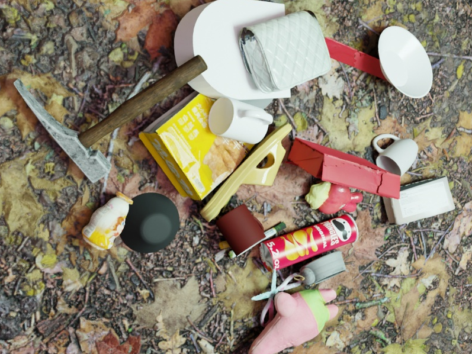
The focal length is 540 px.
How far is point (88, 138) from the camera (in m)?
0.926
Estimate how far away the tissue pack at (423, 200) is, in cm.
134.8
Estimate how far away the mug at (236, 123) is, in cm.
102.9
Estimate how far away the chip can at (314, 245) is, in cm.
121.5
